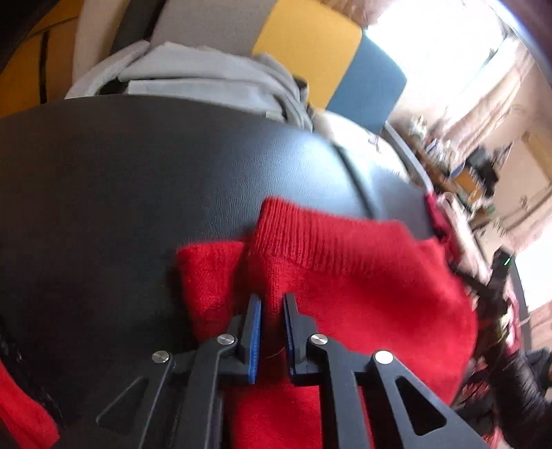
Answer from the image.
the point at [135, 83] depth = 30.3 cm.
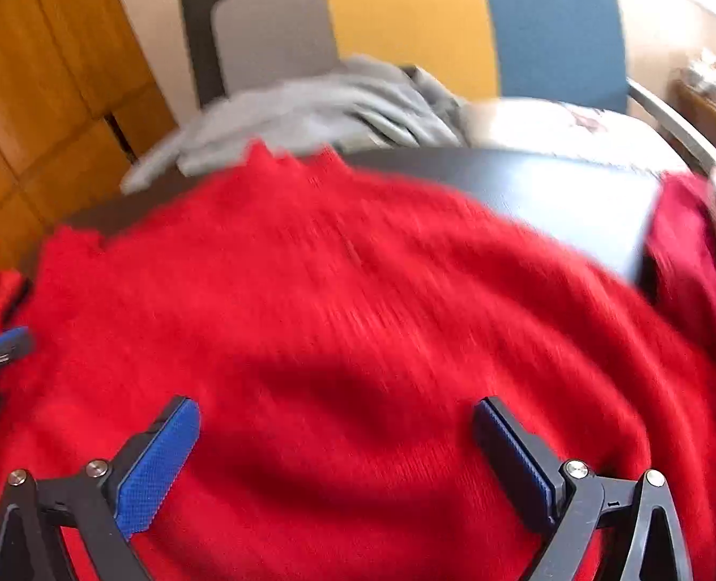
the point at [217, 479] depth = 10.7 cm.
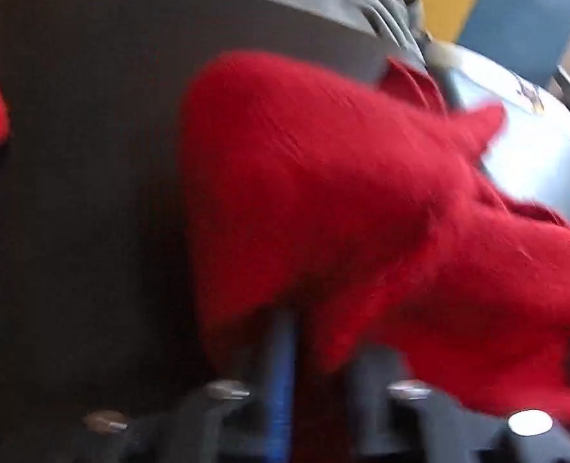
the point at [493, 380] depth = 13.9 cm.
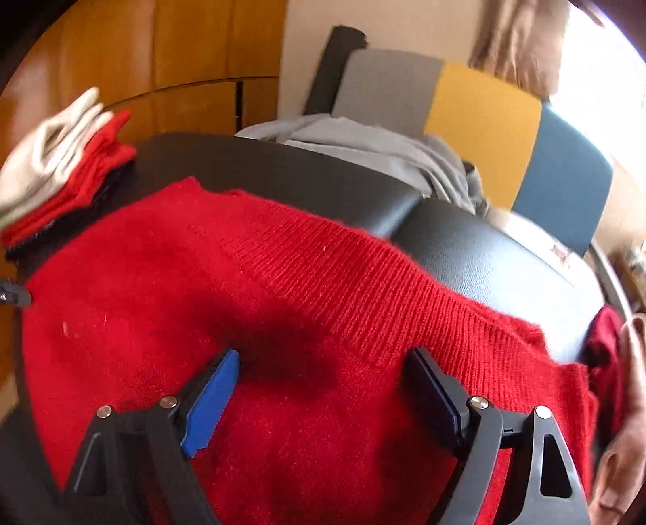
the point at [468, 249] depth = 26.7 cm.
